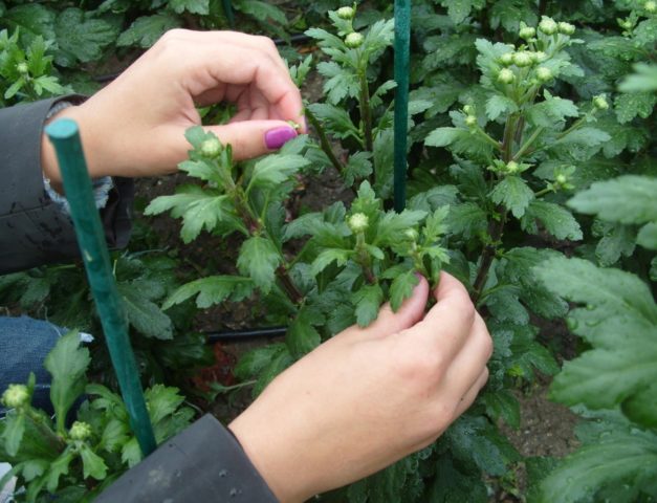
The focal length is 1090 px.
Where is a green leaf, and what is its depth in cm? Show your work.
Position in the image: (66, 374)
Edge pixels: (60, 432), (71, 332)
Apparent size = √((71 - 60)² + (432 - 332)²) = 101 px
True size ≈ 6.2 cm
Distance from the camera = focal length · true size / apparent size = 1090 · 6.2 / 101 = 66.9 cm
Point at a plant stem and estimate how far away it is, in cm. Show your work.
Position in the image: (366, 112)
Edge pixels: (363, 69), (369, 151)
Apparent size = √((369 - 363)² + (151 - 69)²) = 82 px
True size ≈ 5.8 cm
Distance from the camera = focal length · true size / apparent size = 1090 · 5.8 / 82 = 77.1 cm
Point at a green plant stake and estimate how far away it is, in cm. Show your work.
Position in the image: (100, 272)
Edge pixels: (59, 122), (147, 455)
Apparent size = √((147 - 59)² + (455 - 122)²) = 344 px
True size ≈ 17.6 cm
Distance from the camera = focal length · true size / apparent size = 1090 · 17.6 / 344 = 55.8 cm
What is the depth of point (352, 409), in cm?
63.8
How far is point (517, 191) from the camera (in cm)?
72.2
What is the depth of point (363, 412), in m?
0.638
